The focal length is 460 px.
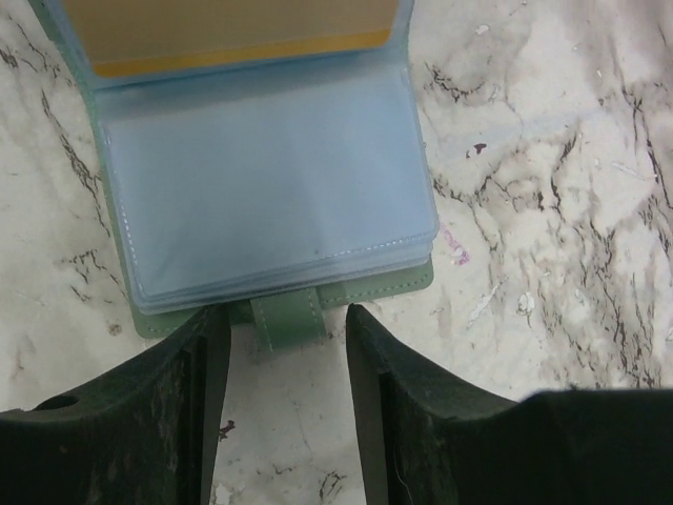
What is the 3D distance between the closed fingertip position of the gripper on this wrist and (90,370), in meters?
0.071

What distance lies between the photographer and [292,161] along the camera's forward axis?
0.137m

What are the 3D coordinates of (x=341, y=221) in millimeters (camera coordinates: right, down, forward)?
(1, -10, 141)

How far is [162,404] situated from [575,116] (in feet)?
0.545

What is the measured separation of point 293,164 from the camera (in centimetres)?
13.7

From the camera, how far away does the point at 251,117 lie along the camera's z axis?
0.440 feet

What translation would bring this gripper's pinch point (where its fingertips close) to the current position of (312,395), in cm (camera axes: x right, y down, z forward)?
(0.8, 3.2, 1.8)

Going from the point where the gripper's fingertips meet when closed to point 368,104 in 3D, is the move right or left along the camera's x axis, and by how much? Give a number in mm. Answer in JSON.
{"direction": "right", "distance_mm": 26}

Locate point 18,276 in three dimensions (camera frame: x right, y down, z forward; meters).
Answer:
(-0.104, 0.008, 0.140)

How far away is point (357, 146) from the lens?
141 millimetres

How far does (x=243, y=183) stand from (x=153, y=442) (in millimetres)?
81

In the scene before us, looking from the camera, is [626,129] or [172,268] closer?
[172,268]

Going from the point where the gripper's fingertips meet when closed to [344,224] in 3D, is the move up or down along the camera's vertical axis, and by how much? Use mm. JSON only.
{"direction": "up", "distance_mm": 28}

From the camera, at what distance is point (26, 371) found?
0.476 ft

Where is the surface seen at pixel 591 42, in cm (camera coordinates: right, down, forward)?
(8.9, -7.4, 16.6)

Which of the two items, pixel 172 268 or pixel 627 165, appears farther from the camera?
pixel 627 165

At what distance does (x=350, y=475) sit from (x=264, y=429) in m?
0.039

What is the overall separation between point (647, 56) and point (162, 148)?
0.564 feet

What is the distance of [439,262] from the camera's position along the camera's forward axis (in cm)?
16.8

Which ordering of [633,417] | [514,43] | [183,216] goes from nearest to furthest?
1. [633,417]
2. [183,216]
3. [514,43]

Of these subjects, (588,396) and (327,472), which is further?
(327,472)

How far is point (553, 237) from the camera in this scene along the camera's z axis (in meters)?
0.175

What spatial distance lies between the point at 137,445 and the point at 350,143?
10.3cm

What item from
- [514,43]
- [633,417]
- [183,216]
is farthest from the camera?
[514,43]

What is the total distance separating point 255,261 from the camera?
0.137m

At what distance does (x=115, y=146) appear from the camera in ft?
0.418

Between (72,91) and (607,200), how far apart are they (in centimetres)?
19.0
